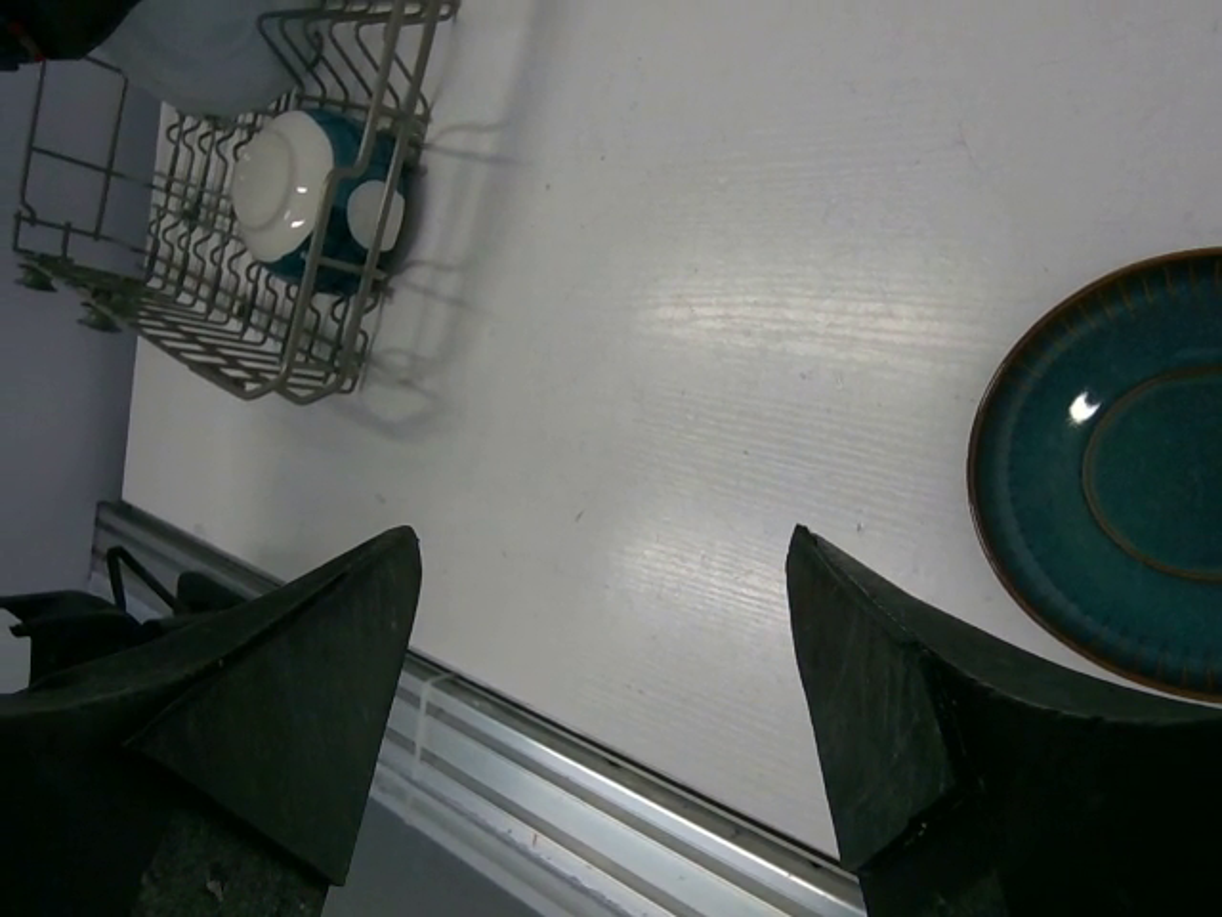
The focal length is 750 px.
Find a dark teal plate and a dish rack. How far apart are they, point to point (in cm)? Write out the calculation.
Dark teal plate: pixel (1096, 438), depth ≈ 25.4 cm
Dish rack: pixel (260, 335), depth ≈ 56.4 cm
Gap across the image ≈ 44.5 cm
Depth gap = 56.4 - 25.4 = 31.0 cm
Total distance = √(gap across the image² + depth gap²) = √(44.5² + 31.0²) = 54.2 cm
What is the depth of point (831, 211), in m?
0.316
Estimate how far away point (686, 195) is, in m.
0.358
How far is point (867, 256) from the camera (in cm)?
30.6
